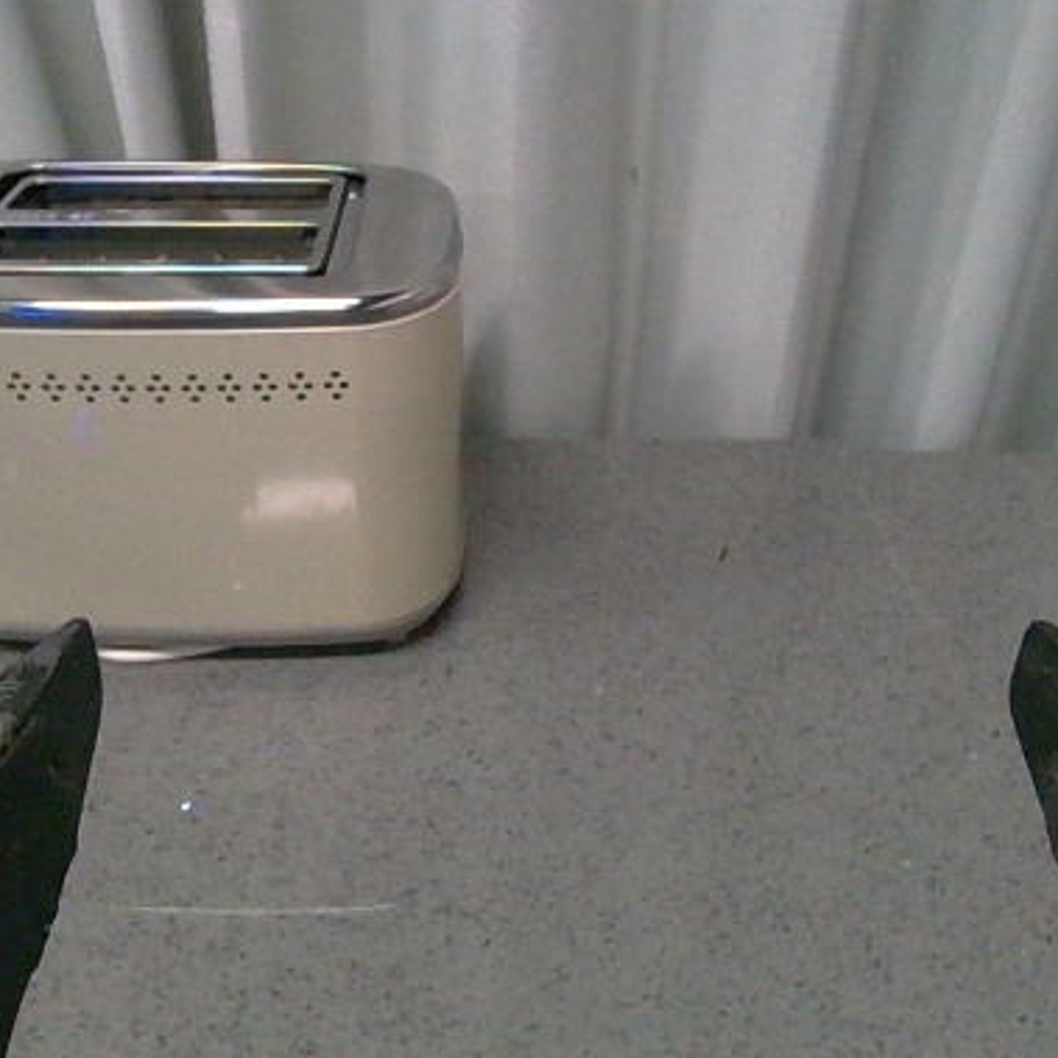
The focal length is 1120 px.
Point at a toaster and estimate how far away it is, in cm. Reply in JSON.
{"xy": [157, 389], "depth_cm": 42.2}
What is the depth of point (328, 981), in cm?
37.0
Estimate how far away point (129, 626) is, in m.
0.487
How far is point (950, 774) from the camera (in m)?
0.444
